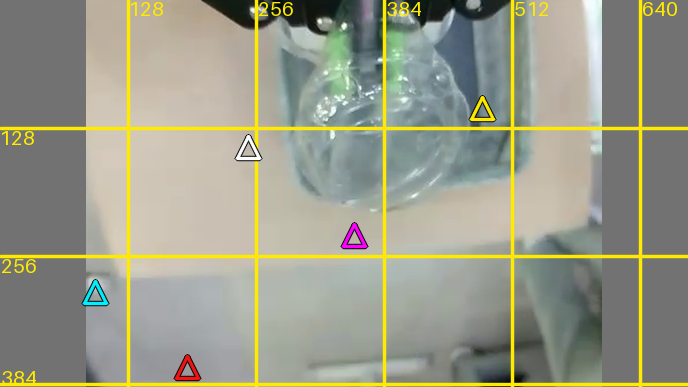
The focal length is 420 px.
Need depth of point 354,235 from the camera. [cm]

47.9

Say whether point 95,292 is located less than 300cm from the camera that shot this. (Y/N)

Y.

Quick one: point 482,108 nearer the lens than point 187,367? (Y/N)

Y.

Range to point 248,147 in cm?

45.0

